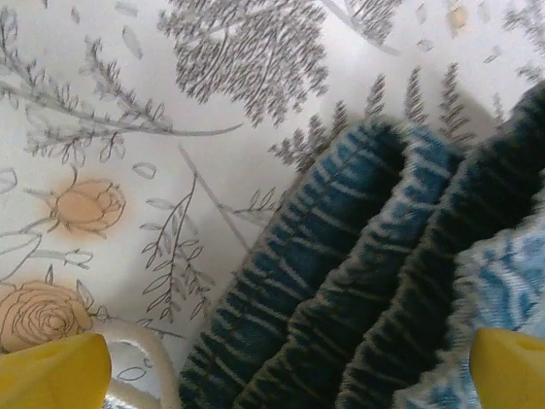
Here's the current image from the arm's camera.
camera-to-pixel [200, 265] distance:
5.3 inches.
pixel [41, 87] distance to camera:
4.4 inches.
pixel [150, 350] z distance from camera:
4.8 inches.
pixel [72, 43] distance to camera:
4.4 inches.
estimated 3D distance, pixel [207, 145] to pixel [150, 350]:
2.8 inches.
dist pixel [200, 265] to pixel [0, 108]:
3.0 inches.
